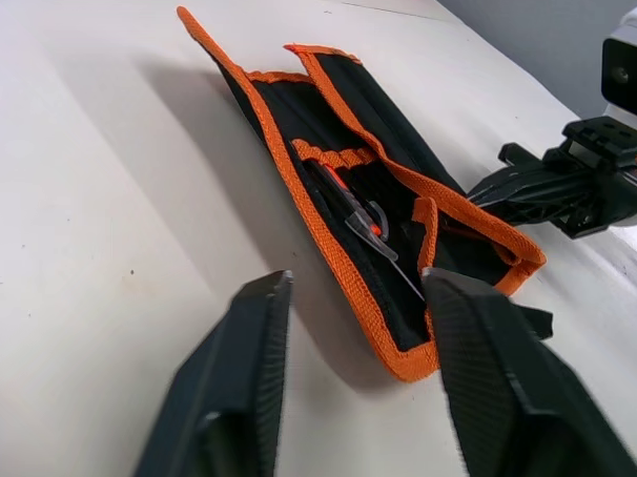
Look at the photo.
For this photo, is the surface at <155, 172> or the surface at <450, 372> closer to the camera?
surface at <450, 372>
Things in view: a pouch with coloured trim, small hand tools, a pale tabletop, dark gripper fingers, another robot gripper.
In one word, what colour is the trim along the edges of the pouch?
Orange
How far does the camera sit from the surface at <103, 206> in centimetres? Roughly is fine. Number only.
14
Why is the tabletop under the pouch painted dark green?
It isn't dark green; the tabletop is a pale, whitish colour.
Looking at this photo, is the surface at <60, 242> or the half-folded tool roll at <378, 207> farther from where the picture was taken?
half-folded tool roll at <378, 207>
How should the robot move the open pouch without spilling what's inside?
Fold the flaps over the tools first, then grip the fabric gently and keep it level while moving it.
